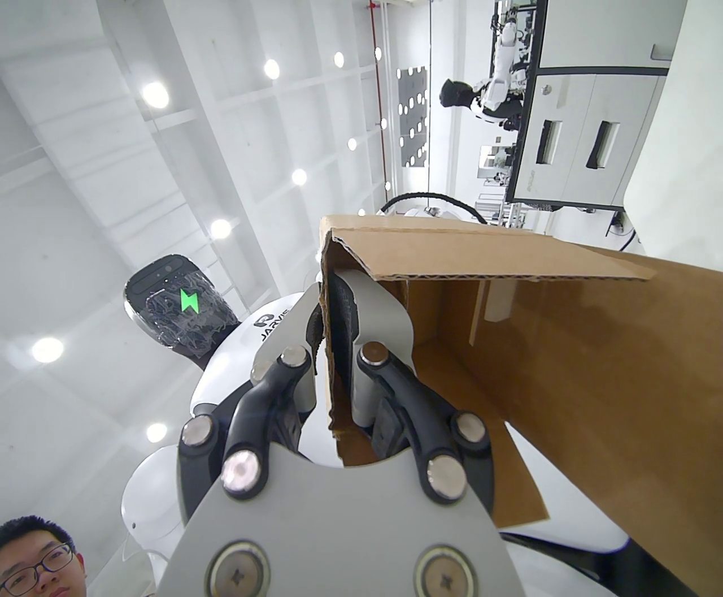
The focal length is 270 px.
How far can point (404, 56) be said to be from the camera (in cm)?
677.7

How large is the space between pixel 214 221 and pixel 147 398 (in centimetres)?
263.5

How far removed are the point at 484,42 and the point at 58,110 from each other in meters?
7.89

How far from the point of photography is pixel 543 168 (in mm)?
769

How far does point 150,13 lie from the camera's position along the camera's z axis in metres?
2.88

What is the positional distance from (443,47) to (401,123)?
2.00 m

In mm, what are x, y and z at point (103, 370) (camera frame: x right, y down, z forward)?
(-2995, 962, 3202)

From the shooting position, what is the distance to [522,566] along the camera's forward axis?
26.9 cm

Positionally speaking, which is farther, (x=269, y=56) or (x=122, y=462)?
(x=269, y=56)

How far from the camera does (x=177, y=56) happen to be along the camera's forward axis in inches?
121.90

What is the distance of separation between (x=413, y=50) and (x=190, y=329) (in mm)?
8997

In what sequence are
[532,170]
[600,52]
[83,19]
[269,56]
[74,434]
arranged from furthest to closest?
1. [269,56]
2. [74,434]
3. [83,19]
4. [532,170]
5. [600,52]

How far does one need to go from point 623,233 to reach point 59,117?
17.395ft

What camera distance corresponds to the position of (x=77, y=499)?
3021 mm

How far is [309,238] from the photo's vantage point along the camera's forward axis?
5.48 meters

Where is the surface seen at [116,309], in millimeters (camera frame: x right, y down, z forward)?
(-2825, 223, 3221)

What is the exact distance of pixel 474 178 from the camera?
7361 millimetres

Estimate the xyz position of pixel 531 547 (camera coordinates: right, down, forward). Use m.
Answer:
(0.206, 0.287, 0.276)

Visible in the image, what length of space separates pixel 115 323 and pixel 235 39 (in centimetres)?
418.9

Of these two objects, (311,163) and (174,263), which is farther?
(311,163)

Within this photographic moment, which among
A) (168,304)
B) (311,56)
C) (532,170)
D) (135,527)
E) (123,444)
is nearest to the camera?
(135,527)

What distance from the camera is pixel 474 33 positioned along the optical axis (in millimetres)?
5751

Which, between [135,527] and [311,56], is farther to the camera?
[311,56]
